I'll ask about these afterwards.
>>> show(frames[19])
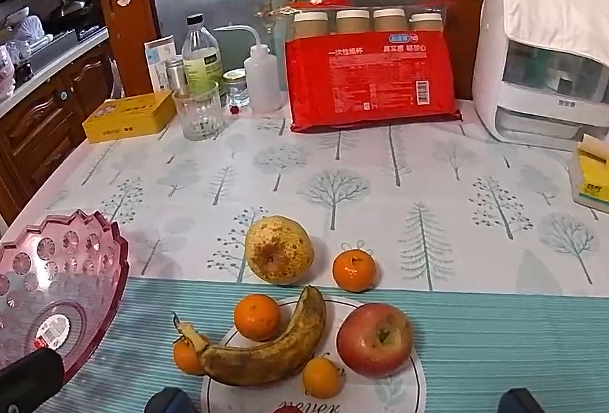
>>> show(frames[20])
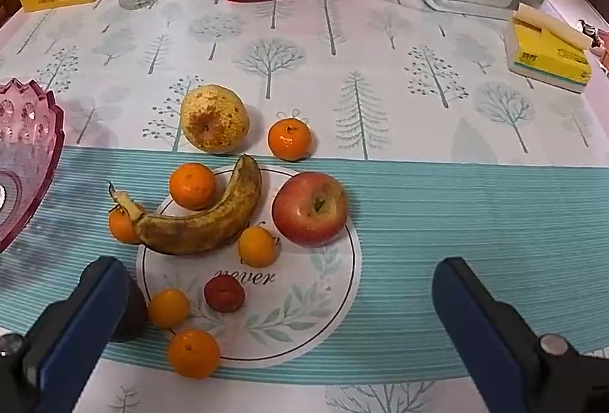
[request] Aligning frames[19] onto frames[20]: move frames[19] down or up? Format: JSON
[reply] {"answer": "up"}
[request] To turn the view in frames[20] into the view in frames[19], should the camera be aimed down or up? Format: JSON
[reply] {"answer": "up"}
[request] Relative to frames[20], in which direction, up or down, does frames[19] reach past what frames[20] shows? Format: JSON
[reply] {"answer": "up"}
